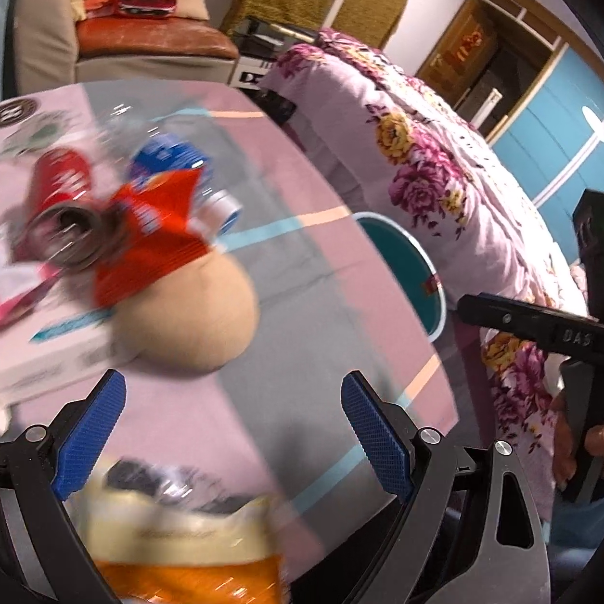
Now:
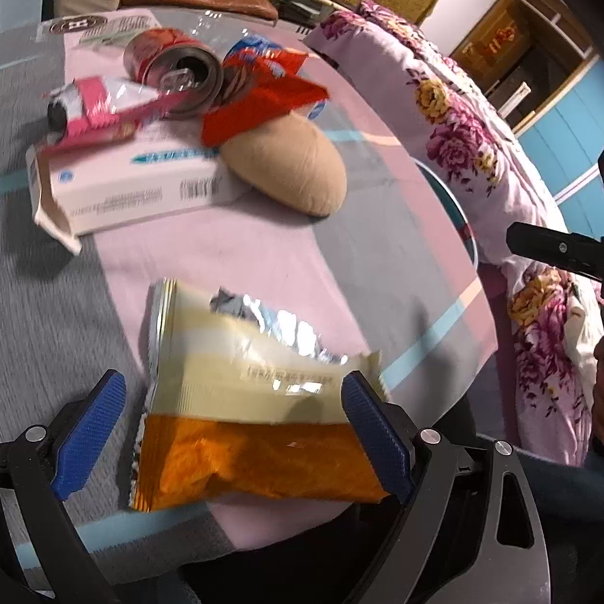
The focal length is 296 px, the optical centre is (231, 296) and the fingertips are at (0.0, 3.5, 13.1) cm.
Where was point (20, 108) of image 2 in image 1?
out of view
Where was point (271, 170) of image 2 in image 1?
[155, 340]
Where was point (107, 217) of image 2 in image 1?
[24, 391]
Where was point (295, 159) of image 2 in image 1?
[179, 324]
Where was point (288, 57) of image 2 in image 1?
[176, 184]
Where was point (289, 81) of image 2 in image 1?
[164, 236]
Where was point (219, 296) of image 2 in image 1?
[119, 465]
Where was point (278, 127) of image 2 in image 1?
[162, 287]
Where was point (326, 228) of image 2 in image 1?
[233, 368]
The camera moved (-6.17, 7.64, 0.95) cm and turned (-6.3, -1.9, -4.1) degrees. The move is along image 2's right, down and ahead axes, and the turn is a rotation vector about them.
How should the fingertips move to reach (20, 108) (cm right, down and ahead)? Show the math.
Same point in image 1: out of view, so can't triangulate
Estimated depth ≈ 16.0 cm
Right of the camera ≈ -17.5 cm
Down from the camera ≈ -15.6 cm
From the fingertips = (right, down, depth) - fingertips = (-17.5, -15.6, 16.0) - (0.0, 3.5, 13.1) = (-17.5, -19.1, 2.9) cm
Between the fingers? no
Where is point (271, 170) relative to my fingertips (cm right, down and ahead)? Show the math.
Same point in image 1: (155, 340)
Lens distortion: too large to triangulate
Estimated depth ≈ 15.9 cm
Right of the camera ≈ 2.3 cm
Down from the camera ≈ -7.3 cm
From the fingertips = (right, down, depth) - fingertips = (2.3, -7.3, 15.9) - (0.0, 3.5, 13.1) = (2.3, -10.8, 2.8) cm
Between the fingers? no
